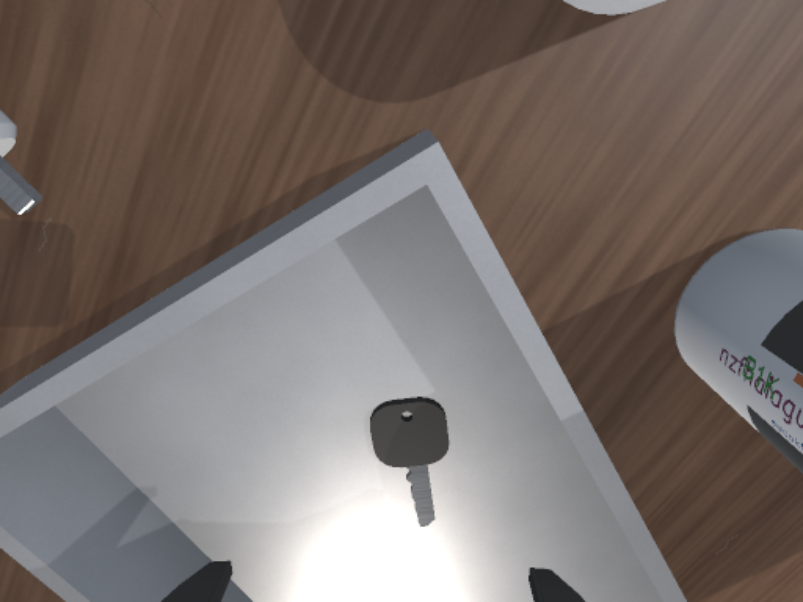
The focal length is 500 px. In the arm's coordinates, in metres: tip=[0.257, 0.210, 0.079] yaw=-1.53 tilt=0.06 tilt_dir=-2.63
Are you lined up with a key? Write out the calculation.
Key: at (411, 444)
Going straight down, the gripper lands at: (385, 435)
Gap right in the image ≈ 0.010 m
Gap up in the image ≈ -0.003 m
Image right, in the arm's axes = (cos(yaw), sin(yaw)) = (cos(-1.53), sin(-1.53)) = (0.041, -0.999)
Image up, in the arm's axes = (-sin(yaw), cos(yaw)) = (0.999, 0.041)
Move = gap right * image right + gap up * image up = 0.010 * (0.041, -0.999) + (-0.003) * (0.999, 0.041) = (-0.003, -0.010) m
Target = tip + move = (0.257, 0.210) + (-0.003, -0.010) = (0.254, 0.200) m
Distance to move = sqrt((-0.003)^2 + (-0.010)^2) = 0.010 m
Lined up (within 0.02 m)? 0.010 < 0.02, so yes
